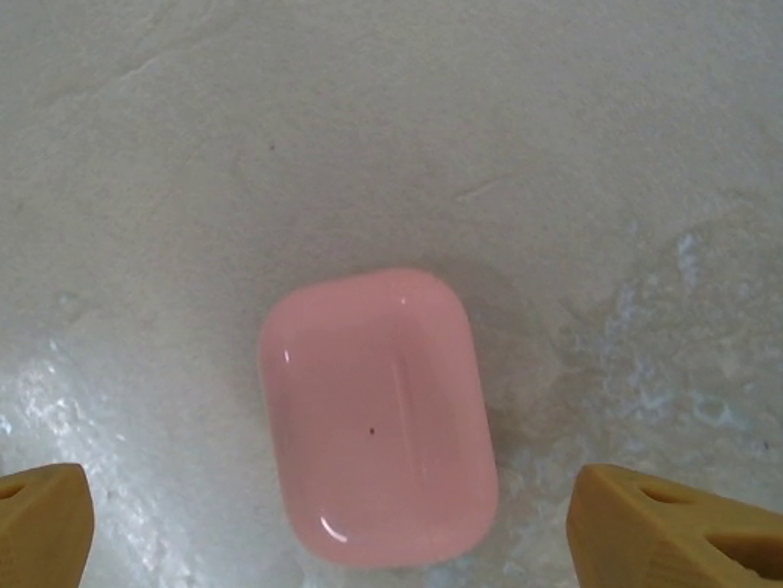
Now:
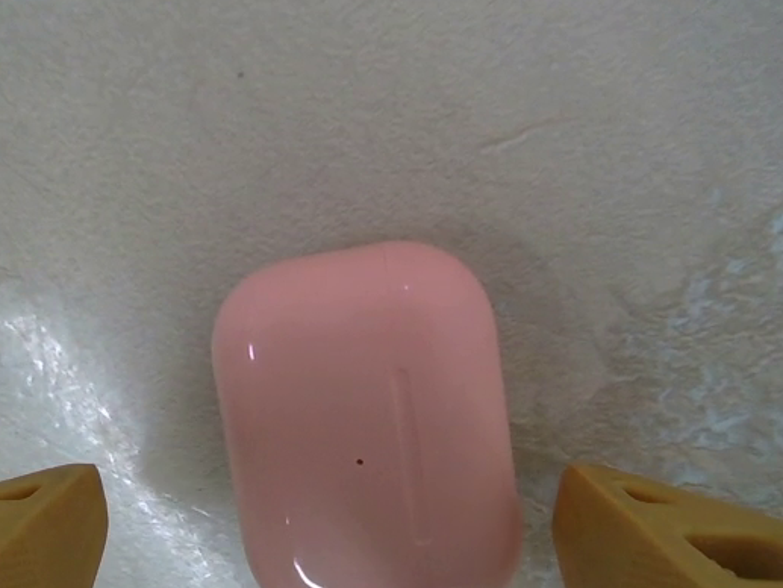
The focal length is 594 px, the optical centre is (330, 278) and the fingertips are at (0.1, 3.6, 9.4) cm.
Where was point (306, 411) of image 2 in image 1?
[330, 395]
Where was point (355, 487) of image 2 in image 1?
[368, 452]
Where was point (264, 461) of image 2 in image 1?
[298, 434]
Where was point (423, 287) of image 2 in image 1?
[415, 300]
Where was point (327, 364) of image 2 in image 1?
[344, 360]
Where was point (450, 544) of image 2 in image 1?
[442, 494]
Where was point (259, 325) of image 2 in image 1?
[292, 334]
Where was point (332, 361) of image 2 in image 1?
[348, 358]
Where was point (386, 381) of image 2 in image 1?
[390, 370]
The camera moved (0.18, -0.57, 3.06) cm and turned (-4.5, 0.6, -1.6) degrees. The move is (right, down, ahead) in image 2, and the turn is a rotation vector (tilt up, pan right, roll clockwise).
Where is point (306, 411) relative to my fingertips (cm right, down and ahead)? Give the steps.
In image 1: (330, 395)
Lens distortion: small
Corrected for the turn = (330, 395) rotated by (4.5, -0.6, 1.6) degrees = (321, 347)
Parallax in y = 347 − 411 = -64 px
Pixels from centre = 347 − 278 = 69 px
Depth = (focal length × move down − pixels from centre × move ahead) ÷ parallax = (594 × (-0.57) − 69 × 3.06) ÷ (-64) = (-338.58 − 211.14) ÷ (-64) = -549.72 ÷ (-64) = 8.6 cm
Right of the camera = (x − centre x) × depth ÷ focal length = (306 − 330) × 8.6 ÷ 594 = -0.3 cm
Down from the camera = (y − centre y) × depth ÷ focal length = (411 − 278) × 8.6 ÷ 594 = 1.9 cm
Offset = (right, down, depth) − fingertips = (-0.3, 1.9, 8.6) − (0.1, 3.6, 9.4) = (-0.4, -1.7, -0.8) cm
Between the fingers? no
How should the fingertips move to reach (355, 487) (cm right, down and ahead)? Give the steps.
In image 1: (368, 452)
Lens distortion: small
Corrected for the turn = (368, 452) rotated by (4.5, -0.6, 1.6) degrees = (357, 403)
Parallax in y = 403 − 487 = -84 px
Pixels from centre = 403 − 278 = 125 px
Depth = (focal length × move down − pixels from centre × move ahead) ÷ parallax = (594 × (-0.57) − 125 × 3.06) ÷ (-84) = (-338.58 − 382.5) ÷ (-84) = -721.08 ÷ (-84) = 8.6 cm
Right of the camera = (x − centre x) × depth ÷ focal length = (355 − 330) × 8.6 ÷ 594 = 0.4 cm
Down from the camera = (y − centre y) × depth ÷ focal length = (487 − 278) × 8.6 ÷ 594 = 3.0 cm
Offset = (right, down, depth) − fingertips = (0.4, 3.0, 8.6) − (0.1, 3.6, 9.4) = (0.3, -0.6, -0.8) cm
Between the fingers? yes
